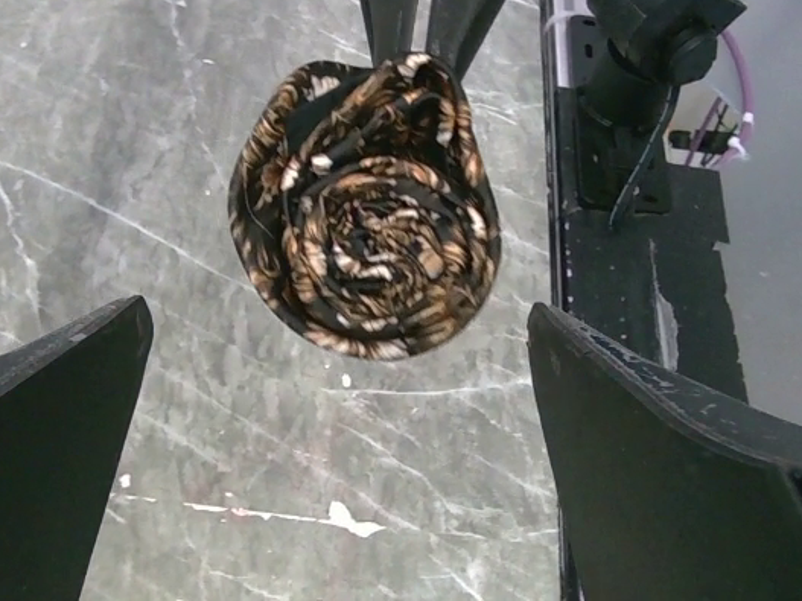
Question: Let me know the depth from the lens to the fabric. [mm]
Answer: 168

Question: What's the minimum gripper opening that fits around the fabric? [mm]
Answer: 63

